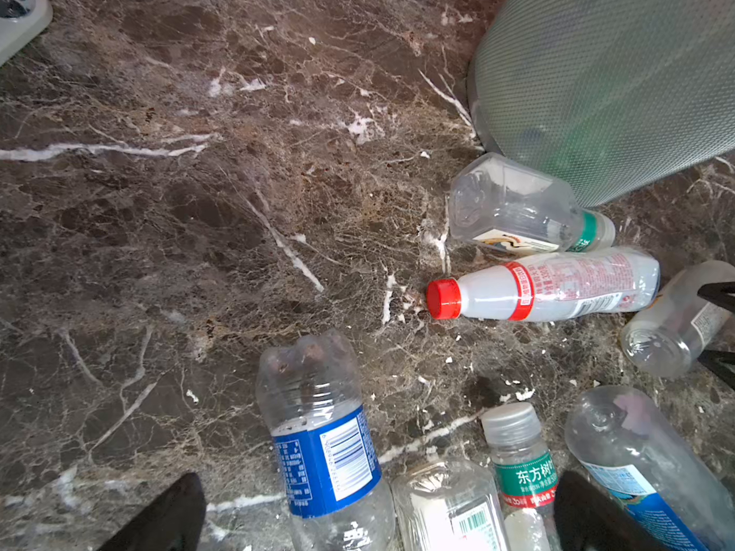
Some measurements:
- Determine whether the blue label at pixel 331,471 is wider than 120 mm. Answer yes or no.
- No.
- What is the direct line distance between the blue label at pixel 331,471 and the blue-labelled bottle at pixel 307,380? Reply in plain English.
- The estimated distance from the blue-labelled bottle at pixel 307,380 to the blue label at pixel 331,471 is 47 mm.
